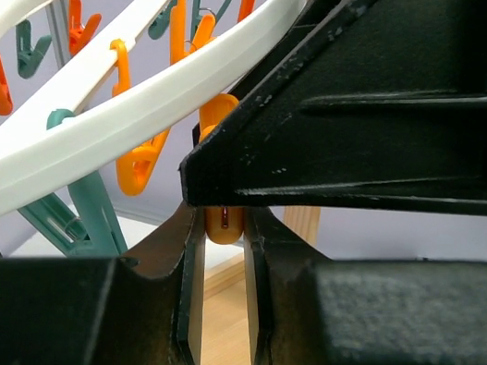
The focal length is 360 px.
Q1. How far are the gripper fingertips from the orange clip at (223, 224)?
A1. 2.8 centimetres

